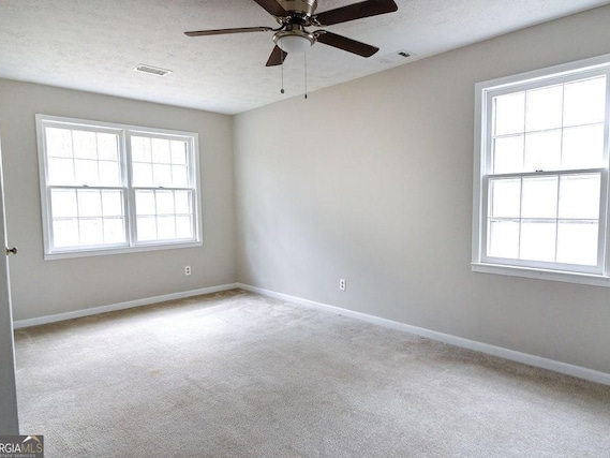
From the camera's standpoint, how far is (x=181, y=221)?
5.43 metres

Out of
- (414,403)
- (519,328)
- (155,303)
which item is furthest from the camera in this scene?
(155,303)

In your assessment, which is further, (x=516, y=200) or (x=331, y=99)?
(x=331, y=99)

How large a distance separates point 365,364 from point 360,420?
81 centimetres

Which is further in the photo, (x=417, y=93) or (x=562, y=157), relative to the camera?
(x=417, y=93)

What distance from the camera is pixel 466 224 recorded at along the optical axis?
3.22 m

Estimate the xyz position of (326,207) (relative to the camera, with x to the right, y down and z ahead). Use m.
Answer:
(0.27, -0.26, 4.46)

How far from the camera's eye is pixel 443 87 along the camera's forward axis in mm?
3301

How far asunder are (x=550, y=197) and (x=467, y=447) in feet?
6.48

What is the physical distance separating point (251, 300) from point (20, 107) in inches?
136

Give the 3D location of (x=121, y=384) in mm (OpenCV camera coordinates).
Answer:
(-1381, 1175, 2791)

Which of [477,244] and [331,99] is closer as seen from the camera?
[477,244]

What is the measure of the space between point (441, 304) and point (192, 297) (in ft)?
11.5

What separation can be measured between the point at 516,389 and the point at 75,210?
4.92m

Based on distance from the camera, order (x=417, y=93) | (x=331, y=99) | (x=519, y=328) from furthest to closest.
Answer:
(x=331, y=99) > (x=417, y=93) > (x=519, y=328)

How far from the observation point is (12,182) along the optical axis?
4.06 meters

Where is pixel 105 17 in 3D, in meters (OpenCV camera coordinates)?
(-1.42, -1.51, 2.65)

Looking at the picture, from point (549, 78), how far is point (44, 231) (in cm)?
523

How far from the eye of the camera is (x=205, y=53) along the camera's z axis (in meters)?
3.26

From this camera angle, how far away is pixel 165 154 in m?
5.22

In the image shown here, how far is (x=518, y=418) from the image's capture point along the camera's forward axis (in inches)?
85.9

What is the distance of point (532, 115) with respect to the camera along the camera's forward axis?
2871mm

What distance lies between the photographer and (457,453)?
1902 millimetres
